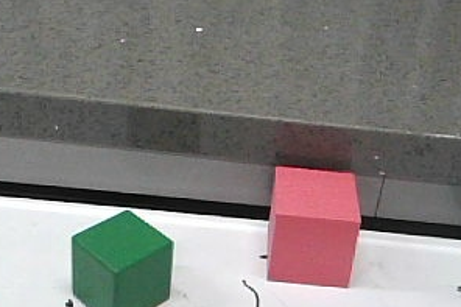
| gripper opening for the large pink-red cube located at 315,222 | 6.2 centimeters |
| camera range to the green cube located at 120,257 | 47.9 centimeters |
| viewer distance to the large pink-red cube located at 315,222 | 51.9 centimeters |
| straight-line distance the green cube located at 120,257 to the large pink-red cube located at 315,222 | 13.2 centimeters |
